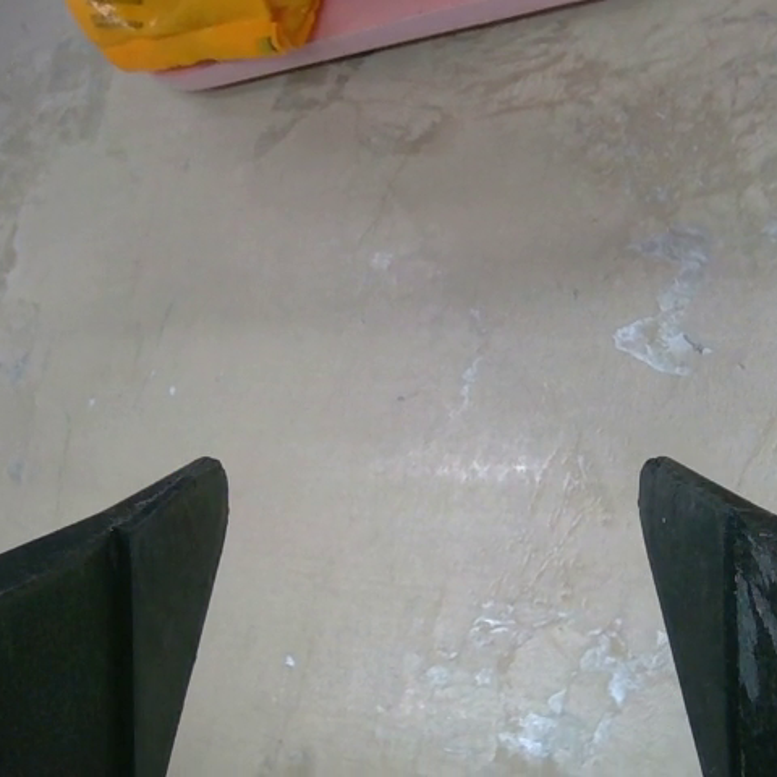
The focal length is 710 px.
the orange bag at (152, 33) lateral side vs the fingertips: Left
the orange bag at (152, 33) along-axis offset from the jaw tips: 11.0 inches
